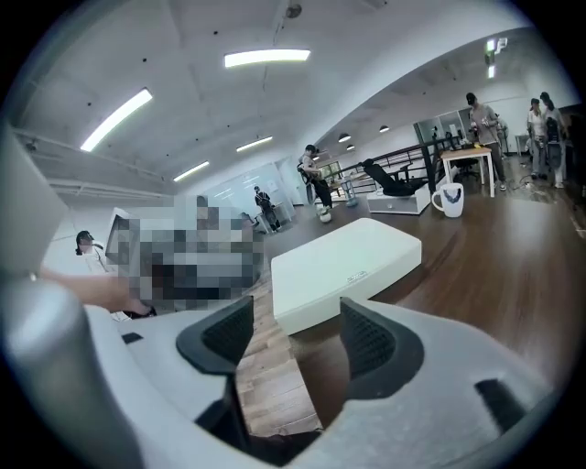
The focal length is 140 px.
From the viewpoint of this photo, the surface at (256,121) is 154.1 inches away.
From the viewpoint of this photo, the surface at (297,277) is 11.7 inches away.
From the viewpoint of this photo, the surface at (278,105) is 133.3 inches away.
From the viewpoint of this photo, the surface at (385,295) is 8.6 inches away.
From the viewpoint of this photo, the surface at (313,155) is 96.8 inches away.
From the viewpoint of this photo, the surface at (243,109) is 119.8 inches away.
